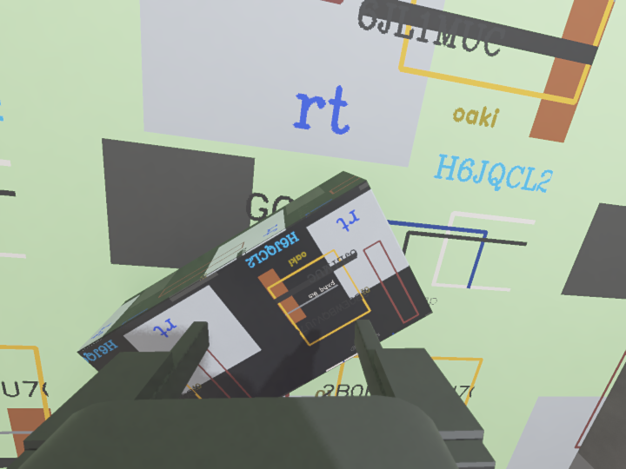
the surface at (586, 226) vert. offset from the tool axis, wrist cam = 3 cm up
the surface at (586, 226) lateral position vs fingertips = 25 cm to the right
finger alignment to the surface at (115, 210) = 12 cm to the left / 5 cm up
the surface at (43, 366) forward separation from fingertips along the approach axis = 9 cm
the box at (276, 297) offset from the fingertips along pointing direction = 4 cm
the surface at (43, 366) lateral displacement from the jaws = 19 cm to the left
the surface at (586, 226) z distance from camera = 24 cm
TCP approach offset of the surface at (115, 210) = 8 cm
